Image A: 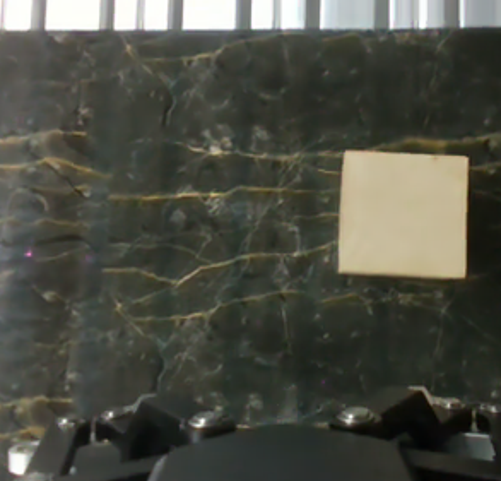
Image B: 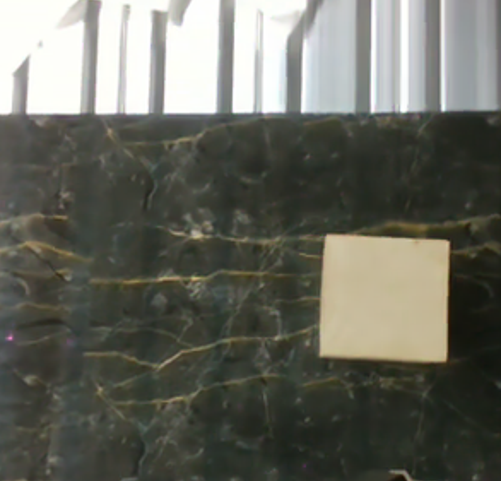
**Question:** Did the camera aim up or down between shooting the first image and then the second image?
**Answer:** up

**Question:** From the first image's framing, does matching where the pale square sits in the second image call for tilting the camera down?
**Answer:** no

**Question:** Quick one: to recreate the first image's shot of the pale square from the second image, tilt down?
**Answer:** yes

